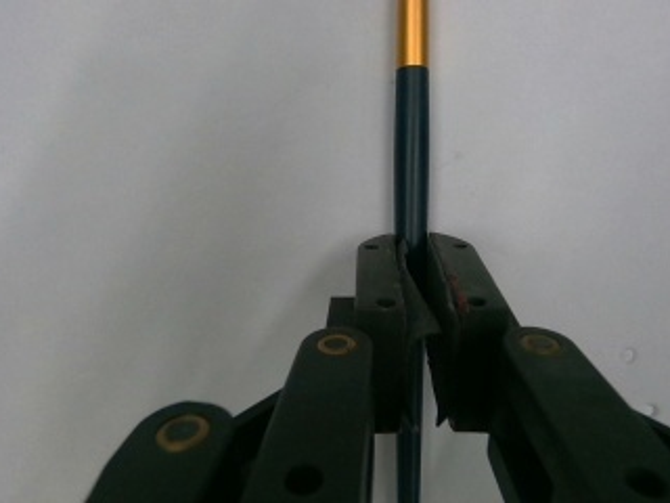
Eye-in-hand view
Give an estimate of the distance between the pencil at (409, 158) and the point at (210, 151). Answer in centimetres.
4.7 centimetres

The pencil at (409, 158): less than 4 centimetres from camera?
no

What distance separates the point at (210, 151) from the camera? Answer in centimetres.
11.0 centimetres

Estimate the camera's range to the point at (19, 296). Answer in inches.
4.5 inches

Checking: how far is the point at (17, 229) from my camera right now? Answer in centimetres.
11.2 centimetres

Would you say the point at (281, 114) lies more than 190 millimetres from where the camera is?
no

